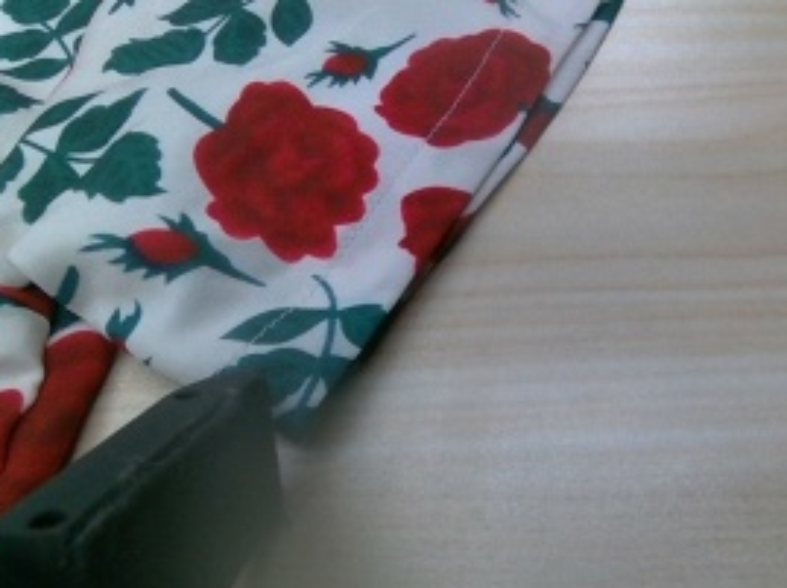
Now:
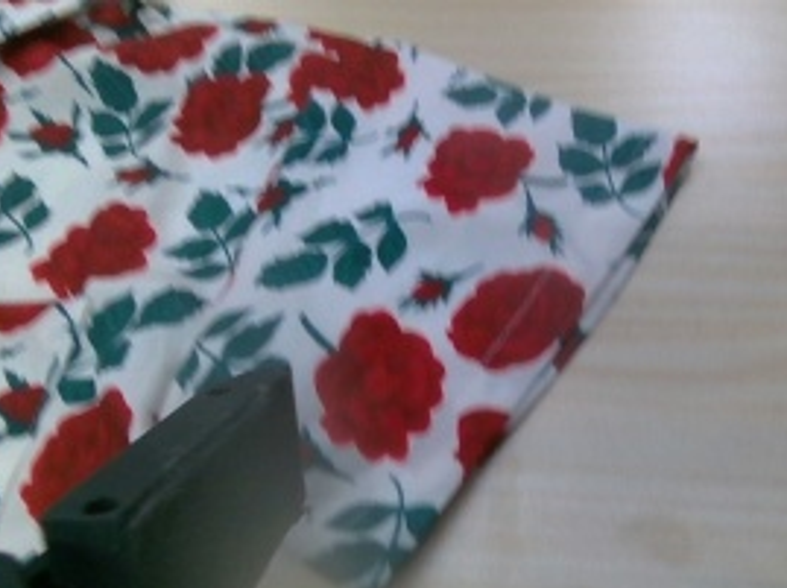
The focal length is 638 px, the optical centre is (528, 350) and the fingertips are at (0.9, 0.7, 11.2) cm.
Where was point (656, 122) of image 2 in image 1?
out of view
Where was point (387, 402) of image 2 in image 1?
[302, 187]
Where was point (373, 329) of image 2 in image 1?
[272, 101]
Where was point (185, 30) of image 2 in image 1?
out of view
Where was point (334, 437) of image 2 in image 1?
[230, 229]
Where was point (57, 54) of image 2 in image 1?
out of view
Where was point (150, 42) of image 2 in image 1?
out of view
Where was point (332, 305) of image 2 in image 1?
[213, 80]
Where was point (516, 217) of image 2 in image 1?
out of view
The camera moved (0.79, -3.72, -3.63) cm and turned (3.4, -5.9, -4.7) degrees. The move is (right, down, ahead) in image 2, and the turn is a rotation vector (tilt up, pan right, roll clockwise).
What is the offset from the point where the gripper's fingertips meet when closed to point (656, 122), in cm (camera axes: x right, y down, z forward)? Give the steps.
Same point in image 1: out of view, so can't triangulate
Depth: about 21.0 cm
Right of the camera = (x - centre x) * depth / focal length = (656 - 528) * 21.0 / 638 = 4.2 cm
Down from the camera = (y - centre y) * depth / focal length = (122 - 350) * 21.0 / 638 = -7.5 cm
Offset = (right, down, depth) - fingertips = (4.2, -7.5, 21.0) - (0.9, 0.7, 11.2) = (3.3, -8.2, 9.8) cm
Is that point where the fingertips would close? no
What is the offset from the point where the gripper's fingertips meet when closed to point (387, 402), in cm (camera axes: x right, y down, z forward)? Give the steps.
Same point in image 1: (302, 187)
Lens distortion: small
With the camera's turn undone = (302, 187) rotated by (-3.4, 5.9, 4.7) degrees = (388, 216)
Parallax in y = 216 - 402 = -186 px
Pixels from centre = 216 - 350 = -134 px
Depth = (focal length * move down - pixels from centre * move ahead) / parallax = (638 * (-3.72) - (-134) * (-3.63)) / (-186) = (-2373.36 - 486.42) / (-186) = -2859.78 / (-186) = 15.4 cm
Right of the camera = (x - centre x) * depth / focal length = (387 - 528) * 15.4 / 638 = -3.4 cm
Down from the camera = (y - centre y) * depth / focal length = (402 - 350) * 15.4 / 638 = 1.3 cm
Offset = (right, down, depth) - fingertips = (-3.4, 1.3, 15.4) - (0.9, 0.7, 11.2) = (-4.3, 0.6, 4.2) cm
Is that point where the fingertips would close? no
